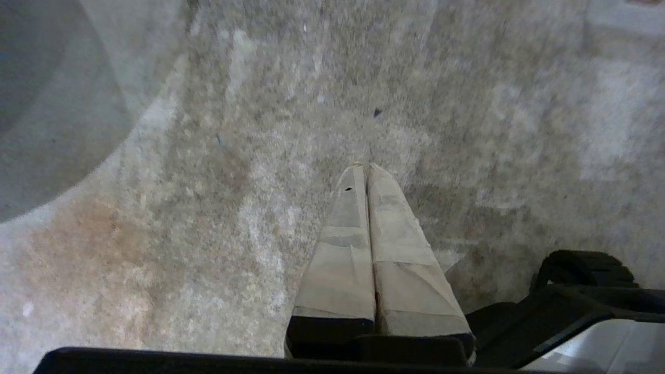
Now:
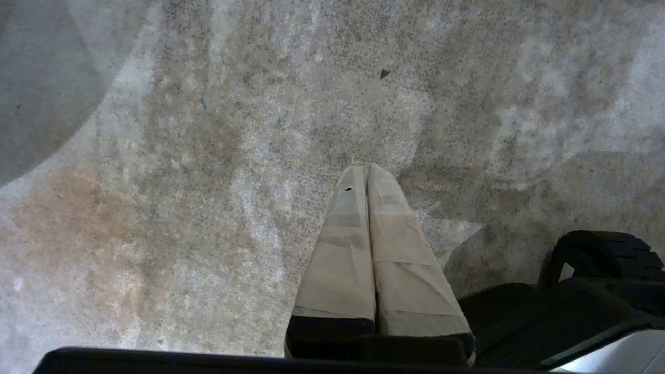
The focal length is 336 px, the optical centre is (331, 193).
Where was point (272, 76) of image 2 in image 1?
[280, 114]
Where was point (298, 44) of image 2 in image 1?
[303, 88]
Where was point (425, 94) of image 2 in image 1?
[413, 129]
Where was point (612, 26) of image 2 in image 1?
[567, 74]
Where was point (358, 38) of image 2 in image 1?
[355, 83]
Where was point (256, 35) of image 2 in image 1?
[267, 81]
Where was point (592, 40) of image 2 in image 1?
[552, 85]
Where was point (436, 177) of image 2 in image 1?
[426, 203]
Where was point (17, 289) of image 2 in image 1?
[26, 314]
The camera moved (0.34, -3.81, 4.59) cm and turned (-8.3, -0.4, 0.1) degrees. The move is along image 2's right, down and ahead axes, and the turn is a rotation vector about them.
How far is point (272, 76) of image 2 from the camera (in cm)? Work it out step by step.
In image 1: (280, 114)
Lens distortion: small
Without the rotation = (280, 114) rotated by (8.3, 0.4, -0.1) degrees = (280, 61)
Shift in y = 61 - 76 = -15 px
Pixels from centre = 61 - 193 = -132 px
Depth = (focal length × move down - pixels from centre × move ahead) / shift = (336 × (-3.81) - (-132) × 4.59) / (-15) = (-1280.16 - (-605.88)) / (-15) = -674.28 / (-15) = 45.0 cm
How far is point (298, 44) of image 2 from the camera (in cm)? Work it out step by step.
In image 1: (303, 88)
Lens distortion: small
Without the rotation = (303, 88) rotated by (8.3, 0.4, -0.1) degrees = (304, 32)
Shift in y = 32 - 44 = -12 px
Pixels from centre = 32 - 193 = -161 px
Depth = (focal length × move down - pixels from centre × move ahead) / shift = (336 × (-3.81) - (-161) × 4.59) / (-12) = (-1280.16 - (-738.99)) / (-12) = -541.17 / (-12) = 45.1 cm
